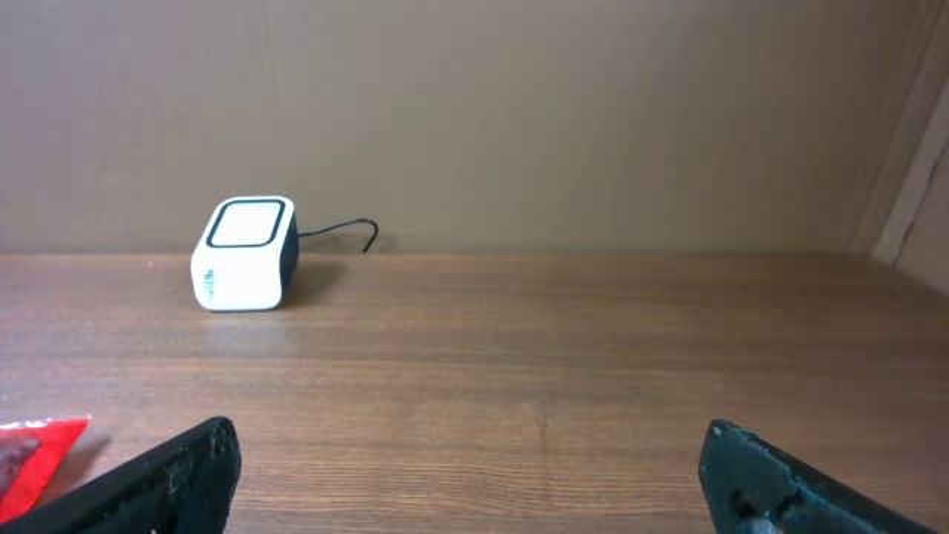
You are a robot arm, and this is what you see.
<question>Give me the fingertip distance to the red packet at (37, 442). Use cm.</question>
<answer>about 35.9 centimetres</answer>
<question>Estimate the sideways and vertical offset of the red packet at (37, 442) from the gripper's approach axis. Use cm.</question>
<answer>27.9 centimetres left; 16.0 centimetres down</answer>
